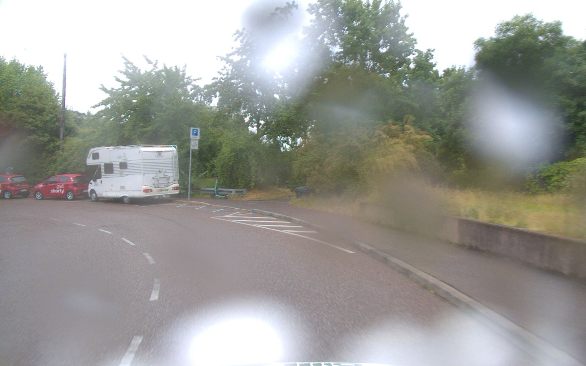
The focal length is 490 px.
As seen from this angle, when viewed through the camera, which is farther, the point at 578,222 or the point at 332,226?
the point at 332,226

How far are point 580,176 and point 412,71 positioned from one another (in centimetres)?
1041

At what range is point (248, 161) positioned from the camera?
28077mm

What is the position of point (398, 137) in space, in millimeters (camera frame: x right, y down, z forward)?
(3984, -1601, 19512)

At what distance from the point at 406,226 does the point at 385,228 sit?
715 millimetres

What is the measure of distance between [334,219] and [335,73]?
9043mm

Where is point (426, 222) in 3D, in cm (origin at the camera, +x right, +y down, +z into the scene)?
(305, 96, 1165)

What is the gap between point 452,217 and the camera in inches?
415

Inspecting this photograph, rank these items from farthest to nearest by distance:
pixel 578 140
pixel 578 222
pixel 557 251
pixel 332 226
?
pixel 578 140 > pixel 332 226 > pixel 578 222 > pixel 557 251

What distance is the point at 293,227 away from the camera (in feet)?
48.4

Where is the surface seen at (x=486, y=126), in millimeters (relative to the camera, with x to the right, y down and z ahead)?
(10197, -2763, 26631)

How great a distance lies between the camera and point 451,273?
7.11 m

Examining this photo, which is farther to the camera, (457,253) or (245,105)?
(245,105)

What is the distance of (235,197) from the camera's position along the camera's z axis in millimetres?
26532

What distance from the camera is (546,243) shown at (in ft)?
24.5

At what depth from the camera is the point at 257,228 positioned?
14.7m

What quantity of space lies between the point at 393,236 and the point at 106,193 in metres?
20.3

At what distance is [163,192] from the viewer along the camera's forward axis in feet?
84.3

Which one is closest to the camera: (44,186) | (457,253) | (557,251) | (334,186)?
(557,251)

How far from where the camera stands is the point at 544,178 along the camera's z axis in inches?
934

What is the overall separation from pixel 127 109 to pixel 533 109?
24.0 meters

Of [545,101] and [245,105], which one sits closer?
[545,101]

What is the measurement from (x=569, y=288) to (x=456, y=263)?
1878 mm
